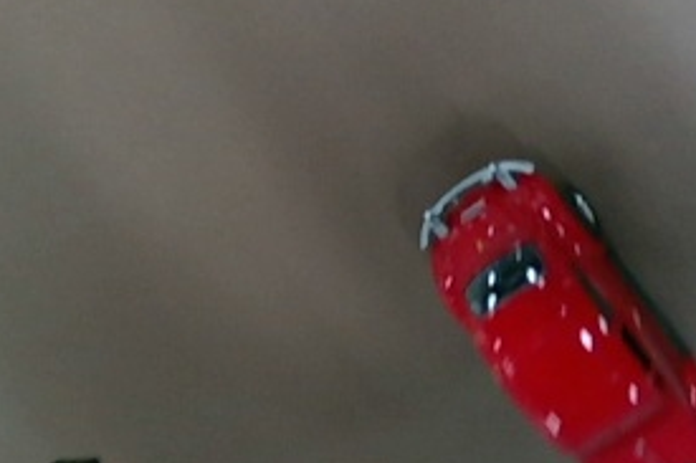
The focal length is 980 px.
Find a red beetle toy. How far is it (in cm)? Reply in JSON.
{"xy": [542, 294], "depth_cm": 25.2}
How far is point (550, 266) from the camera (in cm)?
25.3
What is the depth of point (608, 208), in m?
0.278
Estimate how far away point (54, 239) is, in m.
0.304
